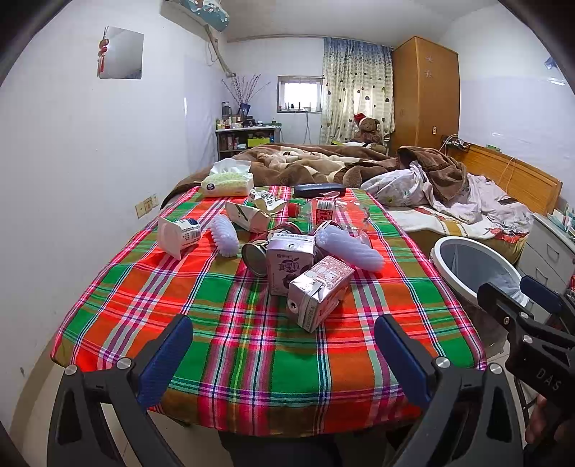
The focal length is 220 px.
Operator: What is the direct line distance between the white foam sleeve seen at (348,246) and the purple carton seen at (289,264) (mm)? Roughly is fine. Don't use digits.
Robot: eighty-three millimetres
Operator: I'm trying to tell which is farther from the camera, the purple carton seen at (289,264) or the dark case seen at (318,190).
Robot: the dark case
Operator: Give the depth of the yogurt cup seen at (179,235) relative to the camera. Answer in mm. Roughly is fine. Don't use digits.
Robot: three hundred fourteen millimetres
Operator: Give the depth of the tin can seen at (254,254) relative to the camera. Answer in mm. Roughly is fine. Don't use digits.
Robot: two hundred eighty-nine millimetres
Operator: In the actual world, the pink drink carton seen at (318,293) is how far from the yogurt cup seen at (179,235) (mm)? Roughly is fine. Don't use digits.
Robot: two hundred thirty-four millimetres
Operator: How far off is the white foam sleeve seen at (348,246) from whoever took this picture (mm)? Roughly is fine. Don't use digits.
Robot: two hundred sixty-nine millimetres
